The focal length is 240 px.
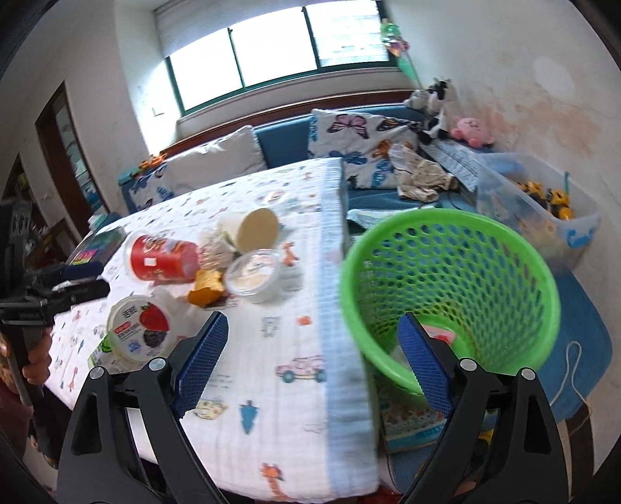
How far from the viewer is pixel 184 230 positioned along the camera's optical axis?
479 mm

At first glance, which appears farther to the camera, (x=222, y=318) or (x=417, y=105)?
(x=417, y=105)

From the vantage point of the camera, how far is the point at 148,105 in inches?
52.33

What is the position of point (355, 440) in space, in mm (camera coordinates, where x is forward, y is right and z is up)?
(134, 32, -141)

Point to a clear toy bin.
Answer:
(537, 210)

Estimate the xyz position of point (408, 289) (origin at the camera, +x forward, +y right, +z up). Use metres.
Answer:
(0.396, 0.170, -0.069)

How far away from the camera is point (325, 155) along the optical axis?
1177 millimetres

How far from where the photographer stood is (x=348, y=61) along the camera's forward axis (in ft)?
5.21

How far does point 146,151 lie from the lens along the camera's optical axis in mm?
1379

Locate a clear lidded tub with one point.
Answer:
[254,273]

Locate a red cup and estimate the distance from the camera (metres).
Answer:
(163, 258), 0.295 metres

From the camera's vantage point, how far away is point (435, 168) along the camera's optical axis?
94.2cm

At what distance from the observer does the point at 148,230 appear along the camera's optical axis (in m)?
0.54

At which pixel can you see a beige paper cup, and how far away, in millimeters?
(252, 231), 316 millimeters

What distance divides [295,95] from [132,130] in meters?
1.34

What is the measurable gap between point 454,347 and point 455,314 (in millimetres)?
66

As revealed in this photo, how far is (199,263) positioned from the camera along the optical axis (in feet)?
1.02

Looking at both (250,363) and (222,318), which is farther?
(250,363)

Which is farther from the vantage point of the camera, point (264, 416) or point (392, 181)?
point (392, 181)

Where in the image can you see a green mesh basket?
(454, 287)

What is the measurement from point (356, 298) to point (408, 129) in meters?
1.18

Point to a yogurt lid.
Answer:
(138, 330)

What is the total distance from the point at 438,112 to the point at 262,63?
1571mm
